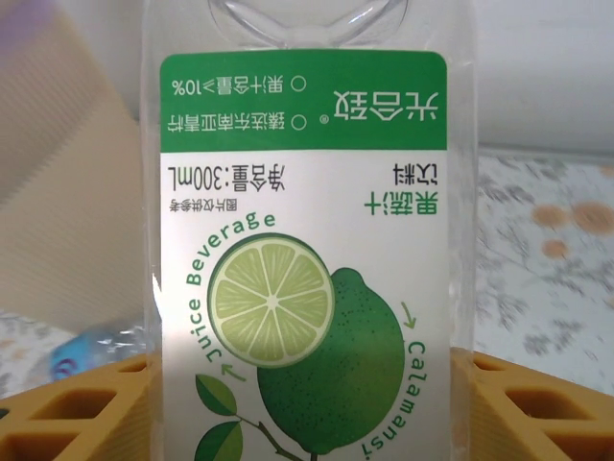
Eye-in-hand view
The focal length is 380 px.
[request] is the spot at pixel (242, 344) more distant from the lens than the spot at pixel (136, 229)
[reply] Nope.
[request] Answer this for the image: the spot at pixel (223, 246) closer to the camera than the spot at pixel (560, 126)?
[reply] Yep.
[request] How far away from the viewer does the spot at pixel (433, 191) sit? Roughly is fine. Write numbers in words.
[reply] Seven centimetres.
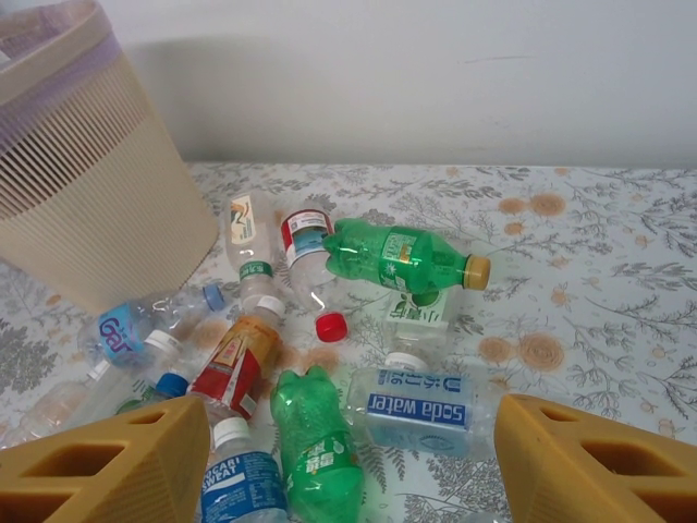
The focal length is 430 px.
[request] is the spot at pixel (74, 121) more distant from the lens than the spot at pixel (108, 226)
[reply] Nope.
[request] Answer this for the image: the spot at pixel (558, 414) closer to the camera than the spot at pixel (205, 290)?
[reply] Yep.
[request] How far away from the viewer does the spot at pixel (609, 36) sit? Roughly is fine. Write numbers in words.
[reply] Forty-eight centimetres.
